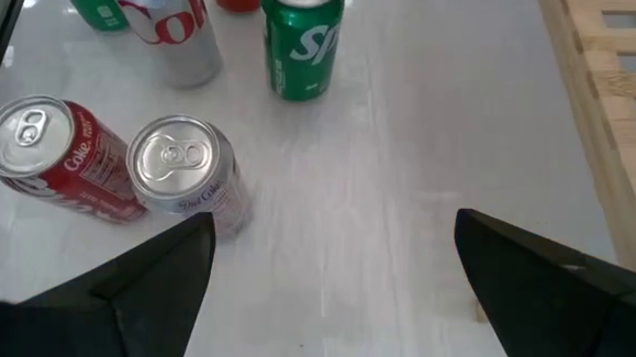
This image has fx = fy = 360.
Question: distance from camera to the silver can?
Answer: approx. 203 mm

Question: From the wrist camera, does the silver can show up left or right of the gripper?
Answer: left

